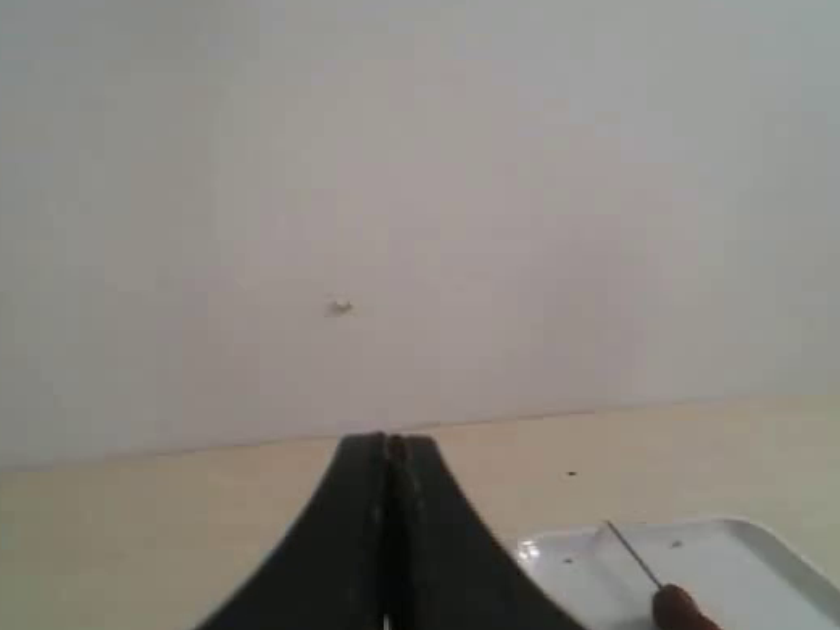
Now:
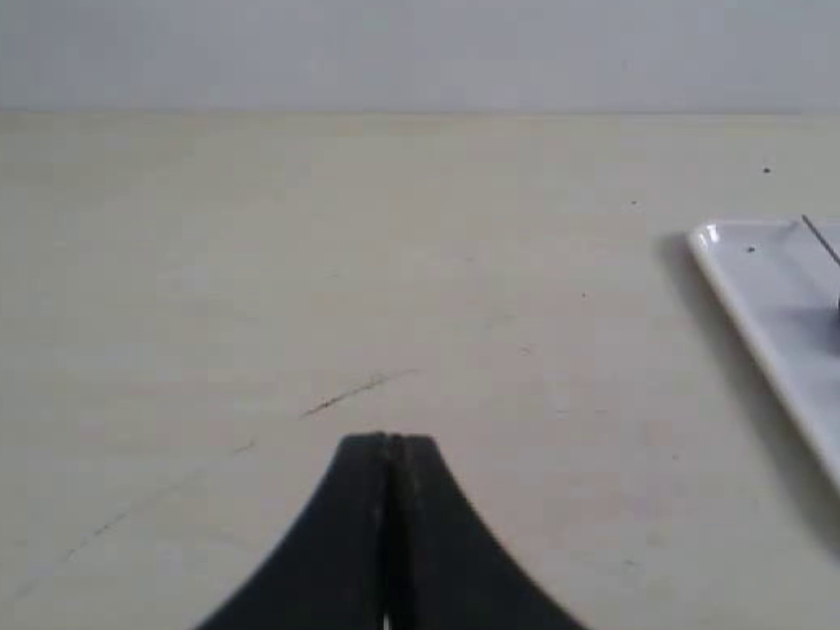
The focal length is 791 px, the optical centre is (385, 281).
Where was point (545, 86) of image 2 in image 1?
[368, 410]
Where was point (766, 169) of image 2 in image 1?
[571, 473]
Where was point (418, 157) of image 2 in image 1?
[250, 497]
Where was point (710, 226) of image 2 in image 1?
[527, 542]
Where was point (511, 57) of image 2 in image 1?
[333, 388]
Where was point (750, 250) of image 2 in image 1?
[568, 562]
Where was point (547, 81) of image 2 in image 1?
[369, 406]
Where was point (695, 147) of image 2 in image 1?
[508, 457]
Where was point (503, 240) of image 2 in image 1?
hidden
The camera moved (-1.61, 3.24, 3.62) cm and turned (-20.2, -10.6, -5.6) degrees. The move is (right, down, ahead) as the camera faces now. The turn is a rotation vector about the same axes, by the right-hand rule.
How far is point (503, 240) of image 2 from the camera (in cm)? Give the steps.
Same point in image 1: hidden, so can't triangulate
Depth: about 51.0 cm
